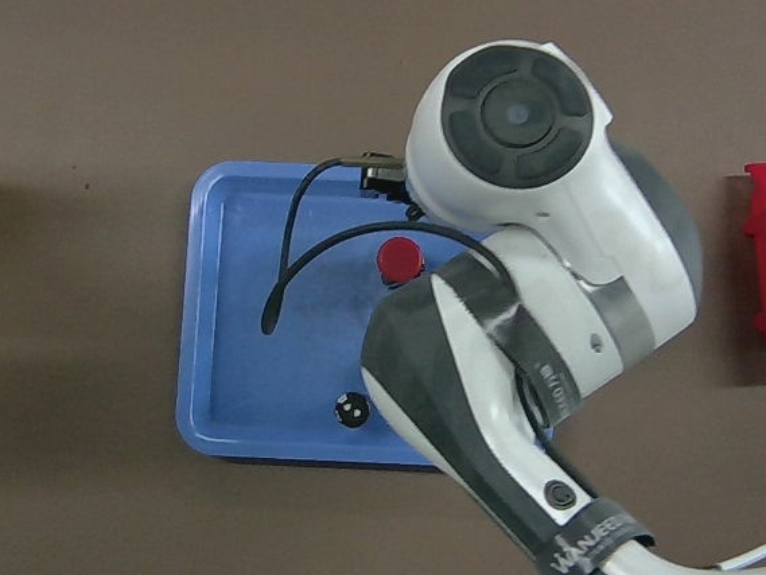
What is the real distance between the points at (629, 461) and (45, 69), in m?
0.659
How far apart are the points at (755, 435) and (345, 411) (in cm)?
37.7
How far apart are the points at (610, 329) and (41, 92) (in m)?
0.655
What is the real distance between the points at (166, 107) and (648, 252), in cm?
58.3
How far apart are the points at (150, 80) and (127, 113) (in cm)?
3.9
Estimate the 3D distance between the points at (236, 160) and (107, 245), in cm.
14.4
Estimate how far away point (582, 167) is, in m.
0.397
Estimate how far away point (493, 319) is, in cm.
42.5
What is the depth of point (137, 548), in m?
0.834
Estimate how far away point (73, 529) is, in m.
0.830
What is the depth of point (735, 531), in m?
0.832
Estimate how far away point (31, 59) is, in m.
0.881
